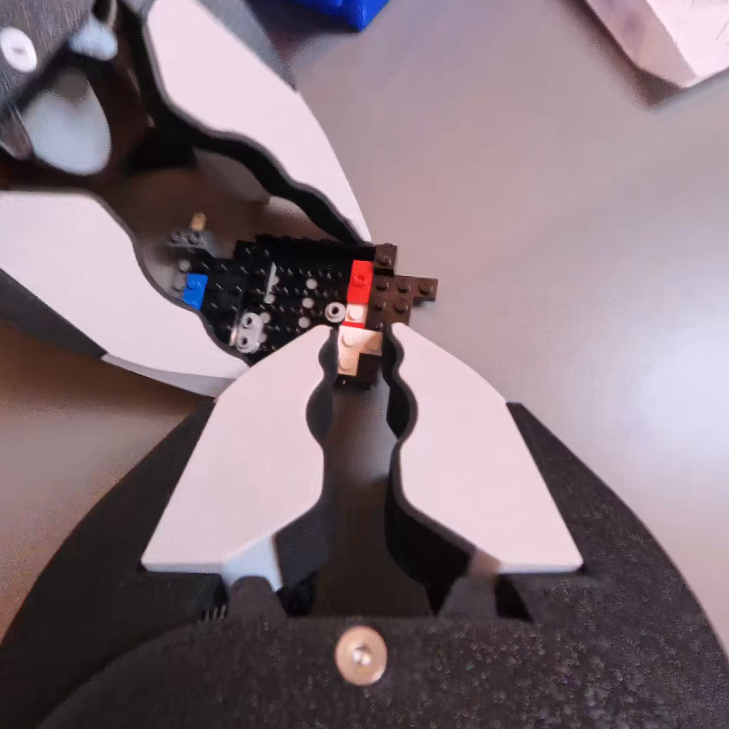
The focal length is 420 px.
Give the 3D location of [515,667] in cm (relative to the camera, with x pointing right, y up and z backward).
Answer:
(1.7, -3.5, -4.9)

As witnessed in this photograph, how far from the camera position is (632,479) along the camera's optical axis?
0.137 meters

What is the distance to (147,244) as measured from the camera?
18.1cm

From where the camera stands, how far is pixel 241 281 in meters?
0.163

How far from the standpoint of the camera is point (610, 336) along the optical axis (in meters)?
0.149

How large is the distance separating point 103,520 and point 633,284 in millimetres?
171

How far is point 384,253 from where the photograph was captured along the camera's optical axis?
15.6cm

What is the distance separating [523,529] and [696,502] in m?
0.103

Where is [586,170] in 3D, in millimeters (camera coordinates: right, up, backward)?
(87, 77, -166)

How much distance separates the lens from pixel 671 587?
0.061 meters

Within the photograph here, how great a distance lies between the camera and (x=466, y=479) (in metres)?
0.077

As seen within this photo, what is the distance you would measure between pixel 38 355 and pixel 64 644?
0.159 meters

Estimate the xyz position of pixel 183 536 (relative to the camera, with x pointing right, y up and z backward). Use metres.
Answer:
(-0.028, -0.027, -0.067)

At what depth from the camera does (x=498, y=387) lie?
15.0 centimetres

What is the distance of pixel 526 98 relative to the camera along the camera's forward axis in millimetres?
176
